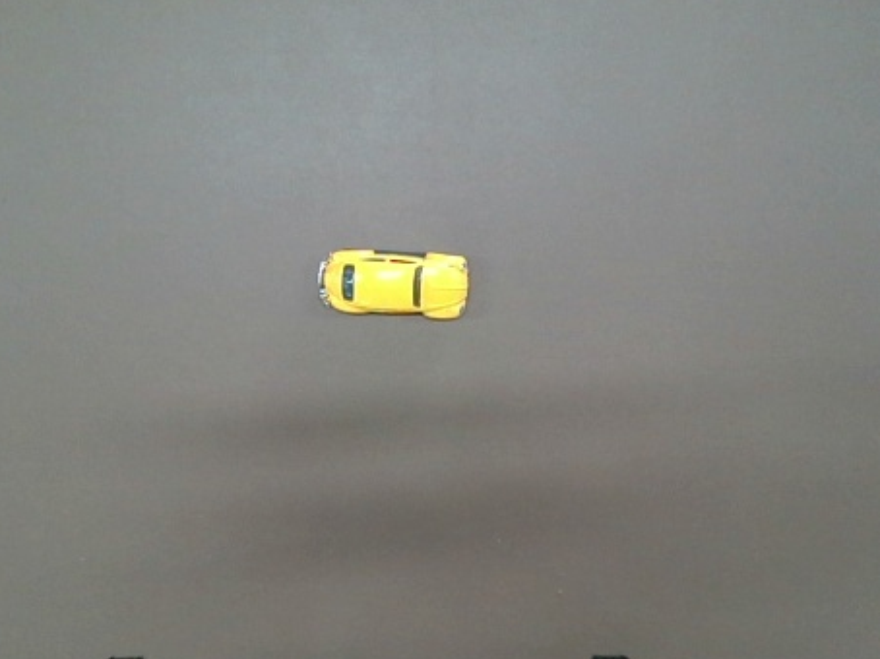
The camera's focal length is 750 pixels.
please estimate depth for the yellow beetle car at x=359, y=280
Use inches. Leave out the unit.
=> 21.1
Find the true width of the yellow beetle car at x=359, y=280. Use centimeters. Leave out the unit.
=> 4.5
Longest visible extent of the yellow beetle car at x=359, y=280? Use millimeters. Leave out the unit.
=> 109
